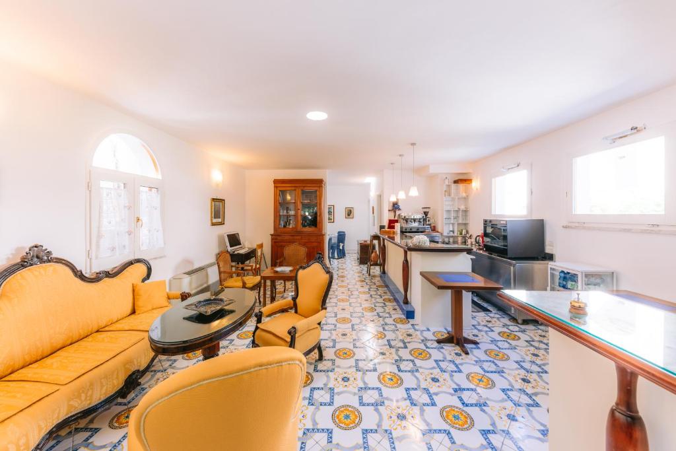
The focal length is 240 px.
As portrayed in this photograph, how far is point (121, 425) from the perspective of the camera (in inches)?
67.7

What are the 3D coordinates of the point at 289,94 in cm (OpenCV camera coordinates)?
(-45, -122, 226)

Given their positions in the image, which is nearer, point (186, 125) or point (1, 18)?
point (1, 18)

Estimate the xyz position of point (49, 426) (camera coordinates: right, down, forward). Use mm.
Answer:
(-1616, 1125, 1365)

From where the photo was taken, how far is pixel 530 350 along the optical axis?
261 centimetres

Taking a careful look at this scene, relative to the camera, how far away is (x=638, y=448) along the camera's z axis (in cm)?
75

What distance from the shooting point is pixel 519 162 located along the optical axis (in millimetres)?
4090

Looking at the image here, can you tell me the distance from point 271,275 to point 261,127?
6.86 feet

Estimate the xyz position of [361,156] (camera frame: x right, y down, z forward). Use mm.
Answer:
(457, -1339, 4750)

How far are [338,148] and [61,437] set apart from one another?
413 cm

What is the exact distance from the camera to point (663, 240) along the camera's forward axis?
2236mm

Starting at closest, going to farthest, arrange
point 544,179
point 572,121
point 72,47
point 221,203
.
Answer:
1. point 72,47
2. point 572,121
3. point 544,179
4. point 221,203

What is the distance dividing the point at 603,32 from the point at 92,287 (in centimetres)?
425

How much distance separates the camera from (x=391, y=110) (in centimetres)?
263

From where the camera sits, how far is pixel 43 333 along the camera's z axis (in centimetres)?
174

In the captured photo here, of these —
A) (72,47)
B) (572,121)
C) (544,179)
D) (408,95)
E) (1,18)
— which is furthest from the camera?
(544,179)

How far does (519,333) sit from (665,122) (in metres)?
2.52

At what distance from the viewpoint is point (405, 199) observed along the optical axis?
6.43m

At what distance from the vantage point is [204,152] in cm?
427

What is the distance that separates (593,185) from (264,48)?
12.9ft

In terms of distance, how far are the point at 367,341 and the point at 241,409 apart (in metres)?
2.22

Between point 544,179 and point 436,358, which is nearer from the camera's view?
point 436,358

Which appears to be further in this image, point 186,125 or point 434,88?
point 186,125
